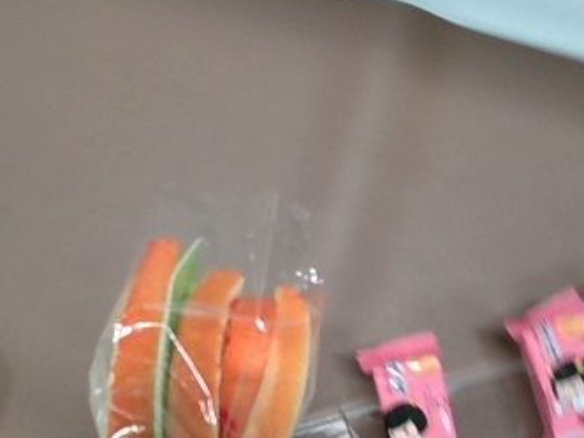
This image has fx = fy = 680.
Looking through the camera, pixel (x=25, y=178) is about 0.56 m away.
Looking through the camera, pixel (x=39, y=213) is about 0.56 m away.
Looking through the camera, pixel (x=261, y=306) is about 0.15 m away.
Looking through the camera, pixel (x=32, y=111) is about 0.57 m away.
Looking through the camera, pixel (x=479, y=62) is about 0.60 m away.
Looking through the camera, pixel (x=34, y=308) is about 0.54 m away.
